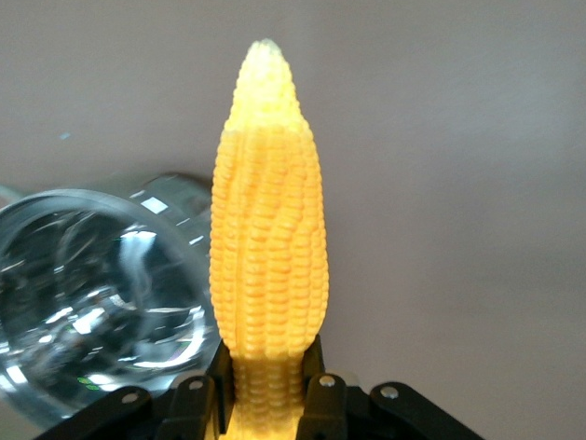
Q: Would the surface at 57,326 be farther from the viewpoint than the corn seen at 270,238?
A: Yes.
